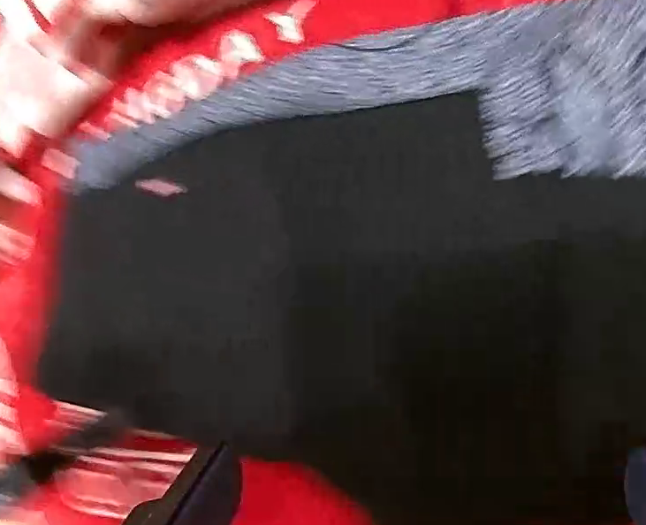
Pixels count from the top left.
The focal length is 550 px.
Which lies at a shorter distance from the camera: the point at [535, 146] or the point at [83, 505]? The point at [535, 146] is closer.
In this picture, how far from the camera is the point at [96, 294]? The point at [96, 294] sits about 33.6 cm away.
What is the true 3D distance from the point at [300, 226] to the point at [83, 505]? Estimated: 30.3 cm.
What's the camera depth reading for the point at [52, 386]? Roughly 37.8 cm from the viewpoint.
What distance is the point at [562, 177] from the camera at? That's 16.3 cm.
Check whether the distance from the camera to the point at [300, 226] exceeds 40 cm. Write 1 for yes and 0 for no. 0
